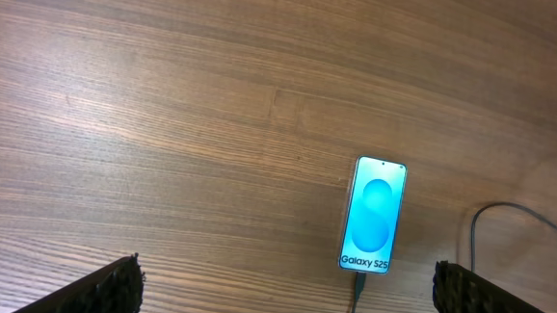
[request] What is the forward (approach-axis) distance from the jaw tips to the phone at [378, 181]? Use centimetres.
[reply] Around 28.2 cm
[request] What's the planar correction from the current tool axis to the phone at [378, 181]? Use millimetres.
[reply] Right: 108 mm / down: 122 mm
